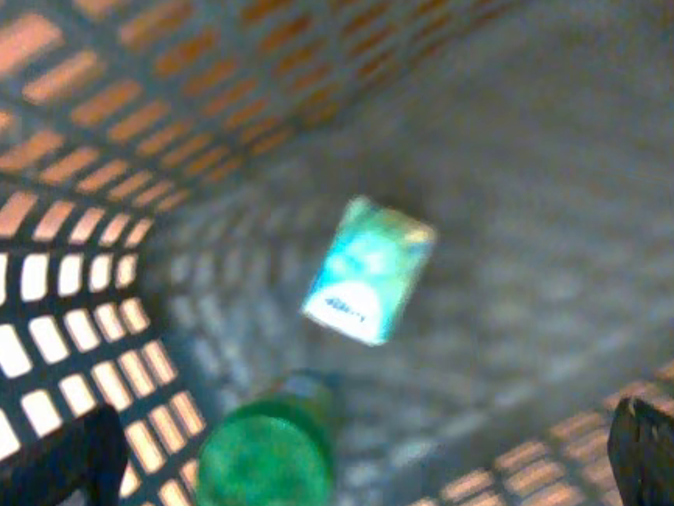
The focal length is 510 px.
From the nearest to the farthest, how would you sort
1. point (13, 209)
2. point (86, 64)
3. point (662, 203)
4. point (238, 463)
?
point (238, 463)
point (86, 64)
point (13, 209)
point (662, 203)

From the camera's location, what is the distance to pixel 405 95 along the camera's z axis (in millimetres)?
317

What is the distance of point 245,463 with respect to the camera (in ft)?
0.474

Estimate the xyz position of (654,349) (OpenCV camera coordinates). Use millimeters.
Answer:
(196, 60, 297)

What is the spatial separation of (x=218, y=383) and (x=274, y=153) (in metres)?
0.151

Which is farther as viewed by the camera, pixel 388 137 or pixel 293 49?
pixel 388 137

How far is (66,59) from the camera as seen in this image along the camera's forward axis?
6.25 inches

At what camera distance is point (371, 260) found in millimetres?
285

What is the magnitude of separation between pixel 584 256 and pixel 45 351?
0.967ft

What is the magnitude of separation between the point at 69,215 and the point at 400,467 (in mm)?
236

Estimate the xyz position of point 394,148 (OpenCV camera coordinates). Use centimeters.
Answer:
(3.7, -6.6, 31.8)

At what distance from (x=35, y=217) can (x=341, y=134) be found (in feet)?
0.571

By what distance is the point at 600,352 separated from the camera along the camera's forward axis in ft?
0.987

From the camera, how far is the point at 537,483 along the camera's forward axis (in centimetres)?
26.0

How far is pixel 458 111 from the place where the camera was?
0.314 m

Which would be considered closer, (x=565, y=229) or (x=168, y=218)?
(x=565, y=229)

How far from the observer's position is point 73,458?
0.268ft

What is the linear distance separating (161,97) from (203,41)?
0.032 m

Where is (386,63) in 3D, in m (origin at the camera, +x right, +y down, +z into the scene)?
(0.029, -0.108, 0.284)

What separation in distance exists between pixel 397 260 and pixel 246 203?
0.107 m

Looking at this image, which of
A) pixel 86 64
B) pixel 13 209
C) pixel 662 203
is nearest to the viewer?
pixel 86 64

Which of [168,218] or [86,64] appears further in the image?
[168,218]

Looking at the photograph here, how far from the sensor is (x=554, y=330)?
30.4 cm
